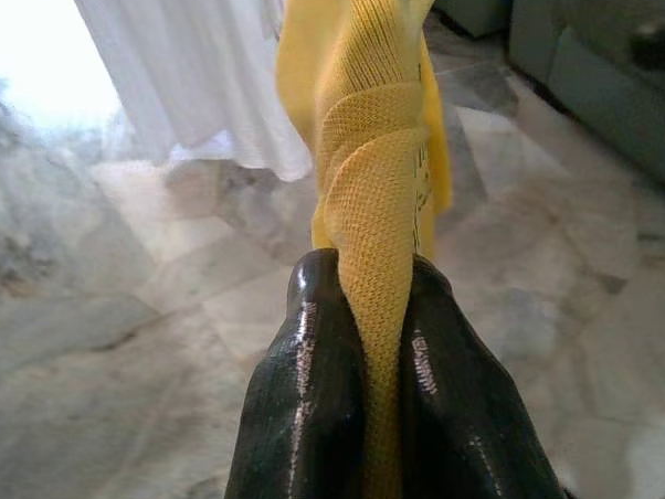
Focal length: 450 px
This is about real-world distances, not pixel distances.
A straight line from point <352, 16> to point <339, 286> would be 5.8 centimeters long.
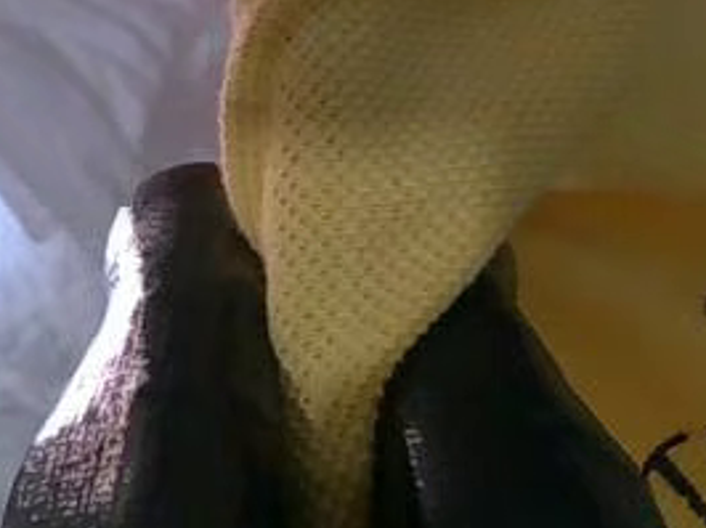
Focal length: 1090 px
A straight line from point <120, 46> to point <444, 359> would be 75.3 centimeters long.
